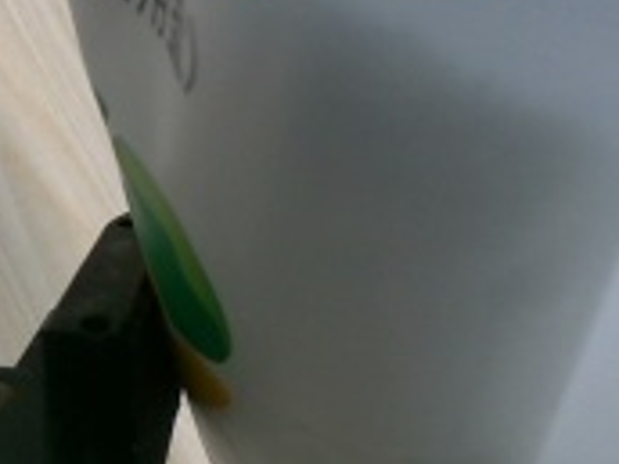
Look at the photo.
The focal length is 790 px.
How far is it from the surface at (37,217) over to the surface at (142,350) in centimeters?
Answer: Best guess: 14.1 cm.
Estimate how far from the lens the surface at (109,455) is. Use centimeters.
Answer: 7.7 cm.
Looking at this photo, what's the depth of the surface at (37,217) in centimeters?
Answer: 20.8 cm from the camera.
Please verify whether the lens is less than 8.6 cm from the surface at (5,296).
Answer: No
